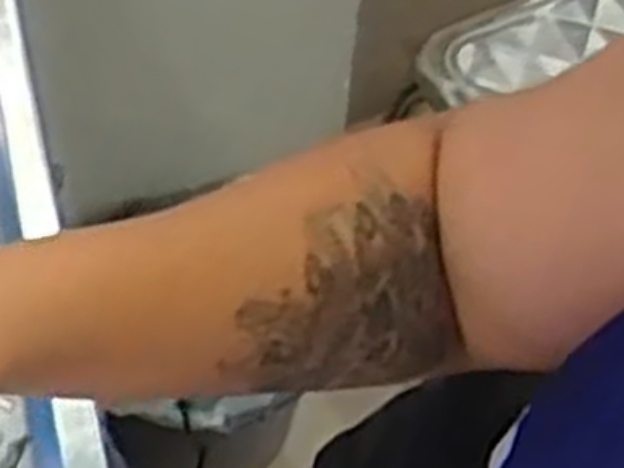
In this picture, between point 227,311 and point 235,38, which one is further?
point 235,38

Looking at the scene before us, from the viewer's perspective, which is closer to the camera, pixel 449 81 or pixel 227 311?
pixel 227 311

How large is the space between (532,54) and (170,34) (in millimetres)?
356

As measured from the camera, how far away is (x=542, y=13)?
1258mm

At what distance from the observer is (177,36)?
42.87 inches

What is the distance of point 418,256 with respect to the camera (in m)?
0.436

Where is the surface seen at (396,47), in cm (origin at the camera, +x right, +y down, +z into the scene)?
(10.1, -22.4, 156.9)

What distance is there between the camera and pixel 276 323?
16.12 inches

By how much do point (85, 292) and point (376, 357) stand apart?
12.1 centimetres

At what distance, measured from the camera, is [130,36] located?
107.2 centimetres

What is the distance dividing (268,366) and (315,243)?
1.68 inches

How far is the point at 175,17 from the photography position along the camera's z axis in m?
1.073

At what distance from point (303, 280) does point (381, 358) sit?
4.8 centimetres

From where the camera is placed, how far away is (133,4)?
41.24 inches

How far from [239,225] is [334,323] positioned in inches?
1.78

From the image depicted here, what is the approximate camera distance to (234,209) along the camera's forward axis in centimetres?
41.1

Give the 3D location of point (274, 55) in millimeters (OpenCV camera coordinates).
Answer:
(-33, -158, 1147)

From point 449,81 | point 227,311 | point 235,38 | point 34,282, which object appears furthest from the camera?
point 449,81

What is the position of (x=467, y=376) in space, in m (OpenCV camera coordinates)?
(0.057, 0.053, 0.489)

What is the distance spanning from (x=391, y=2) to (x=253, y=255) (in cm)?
113.8

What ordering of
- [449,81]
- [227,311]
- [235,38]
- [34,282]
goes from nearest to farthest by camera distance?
[34,282] → [227,311] → [235,38] → [449,81]

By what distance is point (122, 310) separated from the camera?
1.196ft
